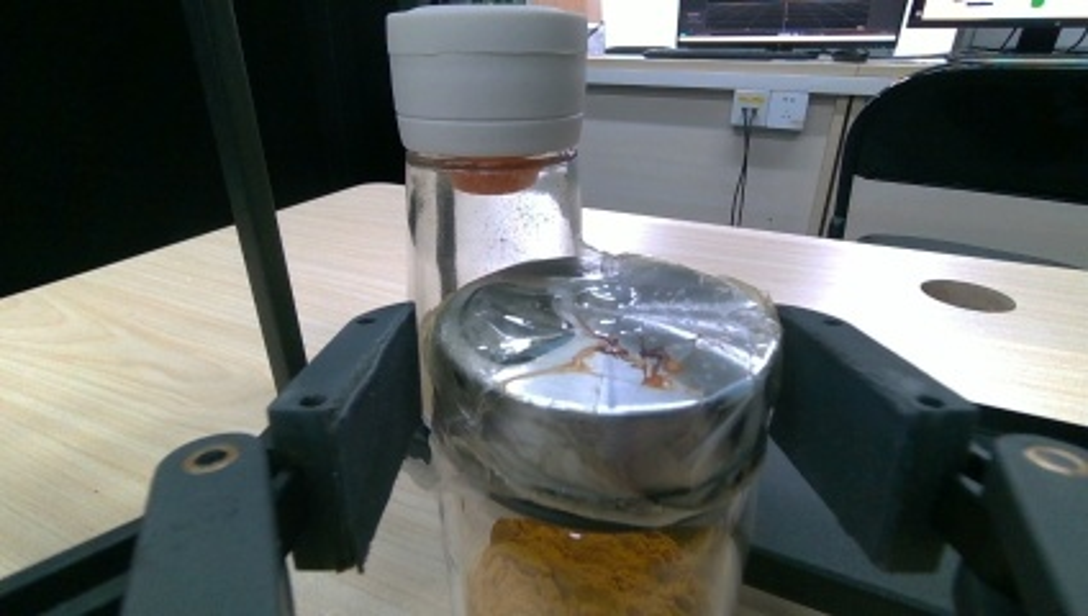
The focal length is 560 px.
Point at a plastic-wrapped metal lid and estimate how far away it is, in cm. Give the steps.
Position in the image: (601, 352)
Opposite edges: (427, 358), (767, 412)
Apparent size = sqrt((767 - 427)**2 + (412 - 358)**2) = 344 px
True size ~ 4.7 cm
Depth = focal length * true size / apparent size = 560 * 4.7 / 344 = 7.7 cm
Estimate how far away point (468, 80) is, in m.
0.135
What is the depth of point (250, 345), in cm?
30.3
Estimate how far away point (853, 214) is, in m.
1.313
